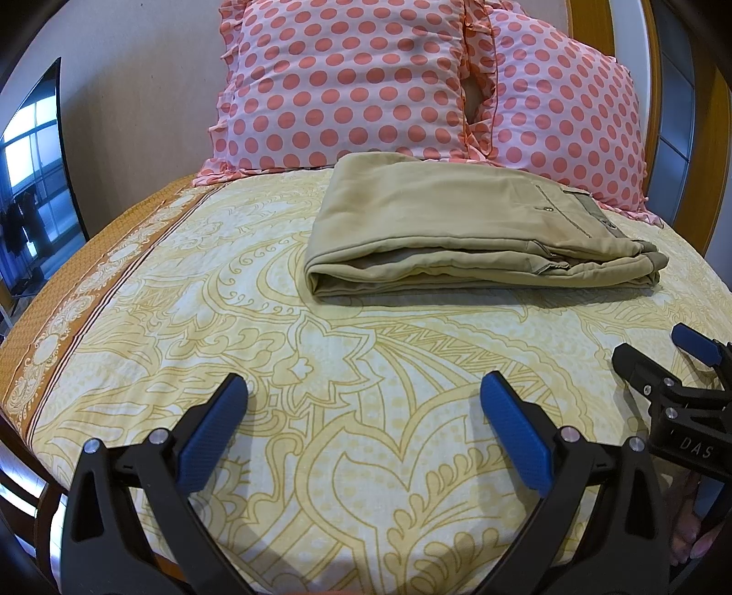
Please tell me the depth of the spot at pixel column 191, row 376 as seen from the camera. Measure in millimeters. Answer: The camera is 118 millimetres from the spot at pixel column 191, row 376.
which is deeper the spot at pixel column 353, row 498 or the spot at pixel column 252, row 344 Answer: The farther one is the spot at pixel column 252, row 344.
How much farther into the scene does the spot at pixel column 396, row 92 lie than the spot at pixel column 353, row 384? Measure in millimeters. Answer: Around 230 millimetres, I think.
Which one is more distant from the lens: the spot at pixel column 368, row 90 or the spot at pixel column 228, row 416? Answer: The spot at pixel column 368, row 90 is the more distant one.
